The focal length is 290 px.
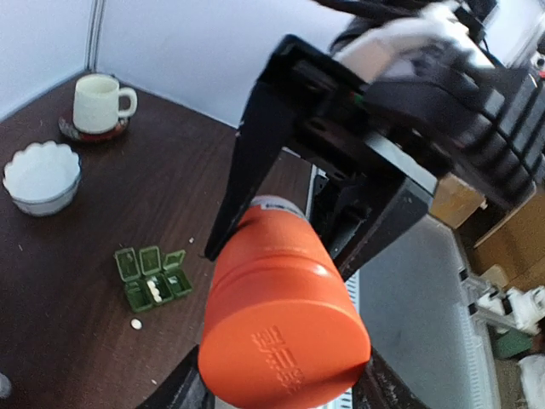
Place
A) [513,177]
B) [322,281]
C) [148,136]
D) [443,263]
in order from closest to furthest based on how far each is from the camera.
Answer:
1. [513,177]
2. [322,281]
3. [148,136]
4. [443,263]

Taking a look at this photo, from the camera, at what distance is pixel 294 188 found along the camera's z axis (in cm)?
63.4

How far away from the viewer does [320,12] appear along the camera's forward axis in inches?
20.79

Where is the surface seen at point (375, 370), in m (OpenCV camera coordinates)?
(0.029, 0.047, 0.074)

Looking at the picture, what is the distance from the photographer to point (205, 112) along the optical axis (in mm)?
739

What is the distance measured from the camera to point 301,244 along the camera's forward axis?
104 mm

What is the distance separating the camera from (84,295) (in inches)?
12.07

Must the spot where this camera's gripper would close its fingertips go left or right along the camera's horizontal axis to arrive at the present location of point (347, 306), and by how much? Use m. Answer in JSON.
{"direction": "right", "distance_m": 0.017}

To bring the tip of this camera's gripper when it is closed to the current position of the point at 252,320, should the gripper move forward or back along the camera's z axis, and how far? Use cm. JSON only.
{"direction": "back", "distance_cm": 2.3}

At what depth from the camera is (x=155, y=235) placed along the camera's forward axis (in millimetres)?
414

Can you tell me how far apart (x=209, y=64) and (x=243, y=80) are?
10.0cm

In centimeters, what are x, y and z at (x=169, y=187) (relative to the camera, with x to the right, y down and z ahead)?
(-19.9, -4.7, 48.8)

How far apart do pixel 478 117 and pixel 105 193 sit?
0.499 m

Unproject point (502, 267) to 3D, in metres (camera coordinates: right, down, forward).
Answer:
(2.162, 0.531, 2.176)

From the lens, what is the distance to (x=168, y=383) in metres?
0.066

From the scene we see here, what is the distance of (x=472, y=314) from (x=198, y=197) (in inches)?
28.25

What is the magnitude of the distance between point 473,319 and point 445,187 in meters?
0.387

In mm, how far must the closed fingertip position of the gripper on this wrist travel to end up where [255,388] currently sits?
19

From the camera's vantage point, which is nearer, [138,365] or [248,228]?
[248,228]

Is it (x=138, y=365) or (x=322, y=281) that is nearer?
(x=322, y=281)

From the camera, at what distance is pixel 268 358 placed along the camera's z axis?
2.89 inches

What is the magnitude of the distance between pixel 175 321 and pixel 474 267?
293.2cm

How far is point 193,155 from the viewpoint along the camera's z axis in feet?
1.869

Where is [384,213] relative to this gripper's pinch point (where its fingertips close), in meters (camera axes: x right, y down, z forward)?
(0.046, -0.053, 0.030)

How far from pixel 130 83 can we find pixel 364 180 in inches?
32.52

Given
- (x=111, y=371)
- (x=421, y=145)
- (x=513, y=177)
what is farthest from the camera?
(x=111, y=371)
